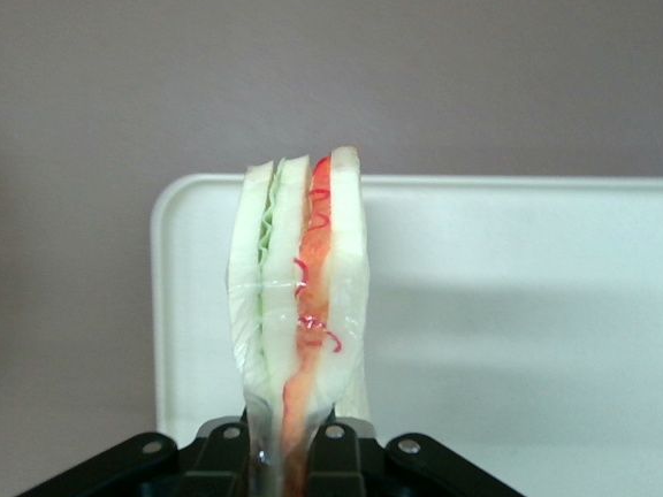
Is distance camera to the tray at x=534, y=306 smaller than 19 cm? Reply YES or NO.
NO
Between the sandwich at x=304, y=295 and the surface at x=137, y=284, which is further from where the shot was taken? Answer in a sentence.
Checking the surface at x=137, y=284 against the sandwich at x=304, y=295, the farther from the camera turns out to be the surface at x=137, y=284.
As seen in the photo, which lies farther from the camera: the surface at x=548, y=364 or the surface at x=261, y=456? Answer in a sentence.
Out of the surface at x=548, y=364 and the surface at x=261, y=456, the one further from the camera is the surface at x=548, y=364.
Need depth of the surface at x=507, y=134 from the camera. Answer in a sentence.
Seen from the camera, the surface at x=507, y=134 lies at a depth of 26.9 cm.
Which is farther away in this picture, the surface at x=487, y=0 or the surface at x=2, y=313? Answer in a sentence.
Of the surface at x=487, y=0 and the surface at x=2, y=313, the more remote from the camera is the surface at x=2, y=313.
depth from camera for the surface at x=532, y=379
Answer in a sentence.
Measured from the camera, the surface at x=532, y=379 is 27.6 cm away.
